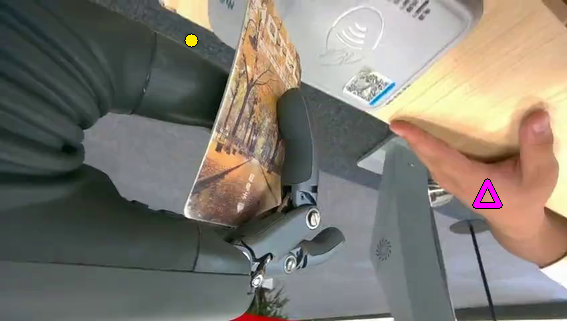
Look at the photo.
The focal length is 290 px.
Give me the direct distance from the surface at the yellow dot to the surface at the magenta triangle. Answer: 106.1 cm
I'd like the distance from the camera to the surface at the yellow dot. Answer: 105.6 cm
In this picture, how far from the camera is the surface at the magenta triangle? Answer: 27.2 cm
